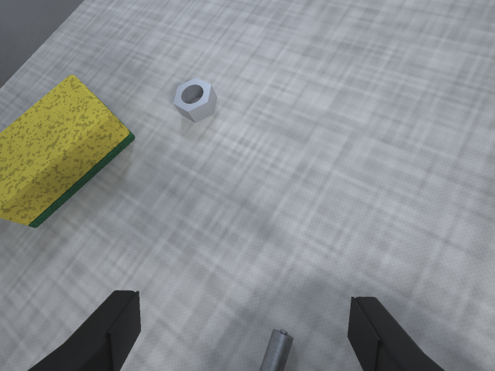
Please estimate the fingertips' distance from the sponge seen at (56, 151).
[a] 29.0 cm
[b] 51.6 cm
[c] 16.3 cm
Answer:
[c] 16.3 cm
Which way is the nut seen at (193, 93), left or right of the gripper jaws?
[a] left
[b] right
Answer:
[a] left
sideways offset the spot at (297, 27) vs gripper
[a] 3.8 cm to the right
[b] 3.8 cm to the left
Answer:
[a] 3.8 cm to the right
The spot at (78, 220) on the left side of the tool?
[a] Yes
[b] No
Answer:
[a] Yes
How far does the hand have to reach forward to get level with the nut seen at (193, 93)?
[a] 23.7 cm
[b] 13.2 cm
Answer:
[b] 13.2 cm
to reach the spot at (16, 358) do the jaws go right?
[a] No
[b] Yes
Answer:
[a] No
